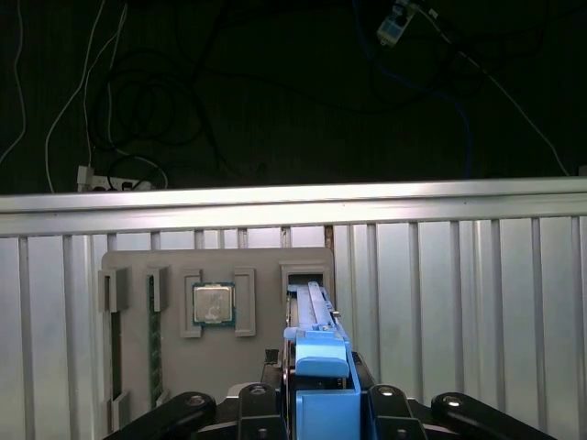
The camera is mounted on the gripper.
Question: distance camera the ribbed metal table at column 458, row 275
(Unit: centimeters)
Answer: 34.3 centimeters

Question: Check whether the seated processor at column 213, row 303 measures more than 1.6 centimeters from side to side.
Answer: yes

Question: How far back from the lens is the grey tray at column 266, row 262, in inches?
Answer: 12.9 inches

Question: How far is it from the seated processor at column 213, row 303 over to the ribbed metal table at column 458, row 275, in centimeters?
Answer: 22.9 centimeters

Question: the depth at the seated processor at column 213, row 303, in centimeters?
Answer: 31.3 centimeters

